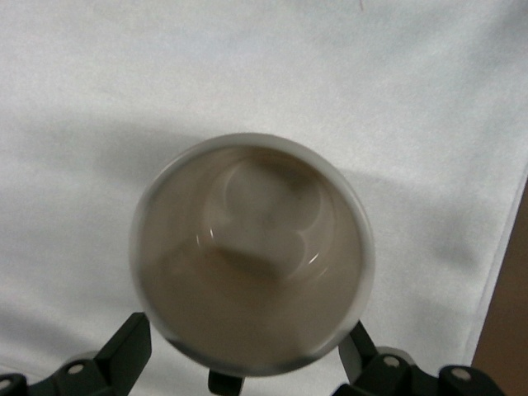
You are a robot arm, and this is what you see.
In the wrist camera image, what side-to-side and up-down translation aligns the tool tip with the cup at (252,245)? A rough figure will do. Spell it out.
zero inches right and one inch up
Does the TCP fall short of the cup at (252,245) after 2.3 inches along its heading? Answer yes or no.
no
